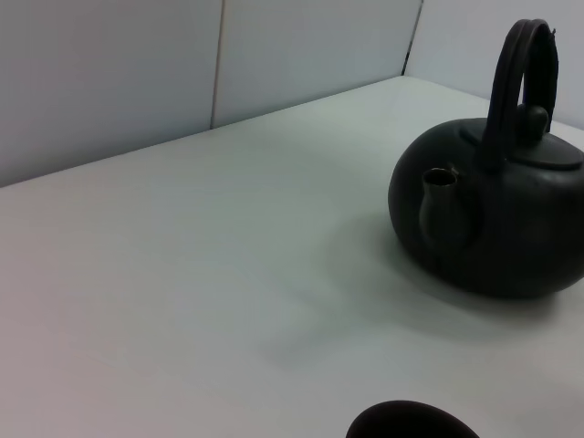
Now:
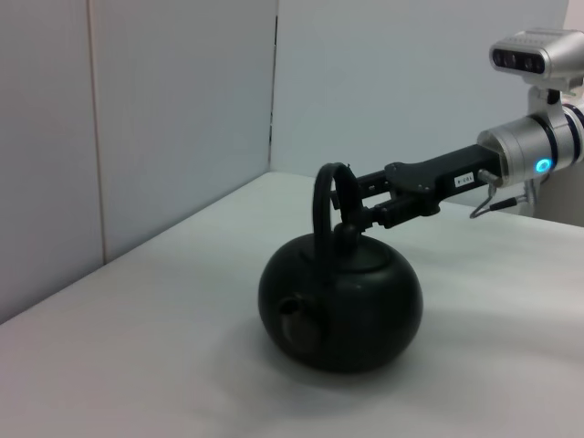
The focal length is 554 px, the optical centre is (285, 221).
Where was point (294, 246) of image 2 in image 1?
[449, 127]
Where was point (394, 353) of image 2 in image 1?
[561, 283]
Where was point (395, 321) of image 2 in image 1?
[576, 241]
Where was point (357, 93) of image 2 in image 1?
out of view
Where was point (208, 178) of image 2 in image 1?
[336, 63]
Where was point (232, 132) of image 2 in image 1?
[373, 15]
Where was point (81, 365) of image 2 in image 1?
[171, 220]
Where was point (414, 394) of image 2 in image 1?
[575, 340]
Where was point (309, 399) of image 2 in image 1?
[436, 315]
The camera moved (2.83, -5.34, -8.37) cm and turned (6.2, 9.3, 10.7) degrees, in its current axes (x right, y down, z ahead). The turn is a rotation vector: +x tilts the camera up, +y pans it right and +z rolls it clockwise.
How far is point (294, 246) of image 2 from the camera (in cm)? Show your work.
Same point in image 1: (449, 127)
Lens distortion: small
Corrected for the turn = (449, 127) rotated by (-6.2, -9.3, -10.7) degrees = (340, 170)
Shift in y = 170 − 246 = -76 px
Pixels from centre = 170 − 221 = -51 px
Depth = (focal length × move down − pixels from centre × move ahead) / shift = (554 × (-5.34) − (-51) × (-8.37)) / (-76) = (-2958.36 − 426.87) / (-76) = -3385.23 / (-76) = 44.5 cm
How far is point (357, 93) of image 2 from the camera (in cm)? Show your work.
Same point in image 1: out of view, so can't triangulate
Depth ≈ 83.3 cm
